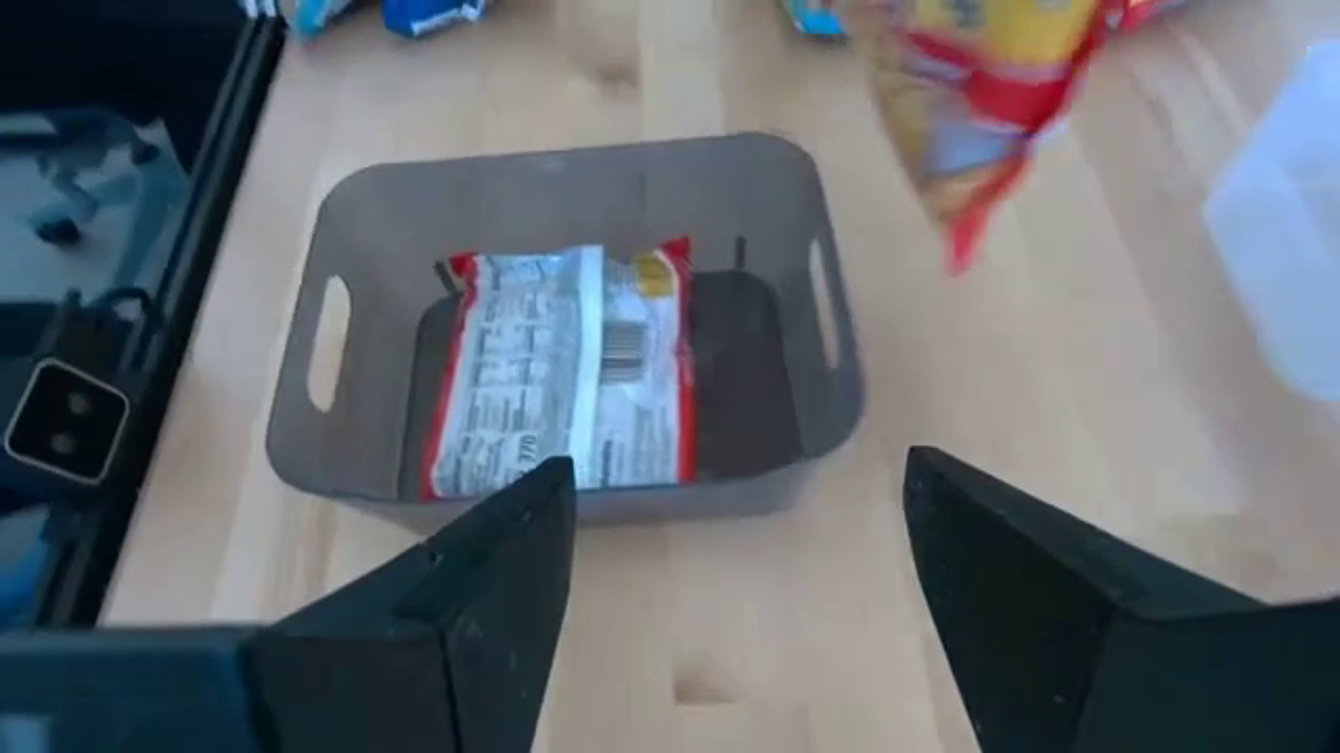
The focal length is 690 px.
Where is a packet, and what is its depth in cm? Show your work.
Pixel: (570, 367)
Endpoints: (444, 375), (689, 360)
Span in the image = √((689 − 444)² + (375 − 360)²) = 245 px
True span ≈ 10.2 cm
Depth = focal length × true span / span in the image = 690 × 10.2 / 245 = 28.7 cm
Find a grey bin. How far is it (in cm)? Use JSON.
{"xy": [727, 191], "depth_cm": 29.3}
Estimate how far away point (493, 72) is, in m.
0.414
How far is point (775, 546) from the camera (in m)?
0.271
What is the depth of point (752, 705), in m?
0.242
